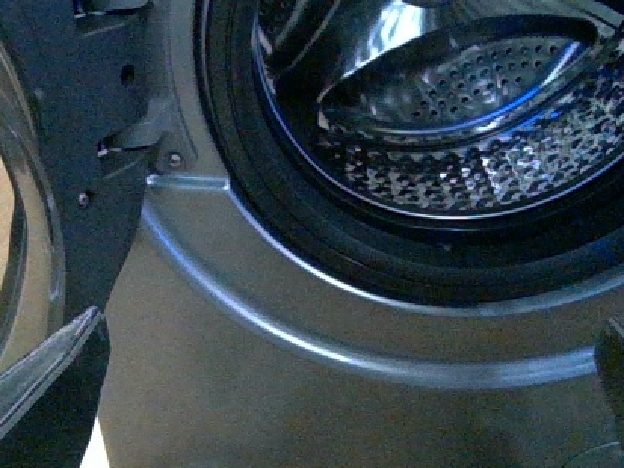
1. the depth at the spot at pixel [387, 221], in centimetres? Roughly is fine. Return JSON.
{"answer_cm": 52}
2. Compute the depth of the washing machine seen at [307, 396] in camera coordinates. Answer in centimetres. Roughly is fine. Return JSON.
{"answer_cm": 55}
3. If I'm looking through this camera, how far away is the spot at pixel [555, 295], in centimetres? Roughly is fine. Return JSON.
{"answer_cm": 49}
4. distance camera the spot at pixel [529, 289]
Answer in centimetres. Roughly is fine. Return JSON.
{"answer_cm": 49}
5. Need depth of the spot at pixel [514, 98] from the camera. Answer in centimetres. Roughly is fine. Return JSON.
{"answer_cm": 69}
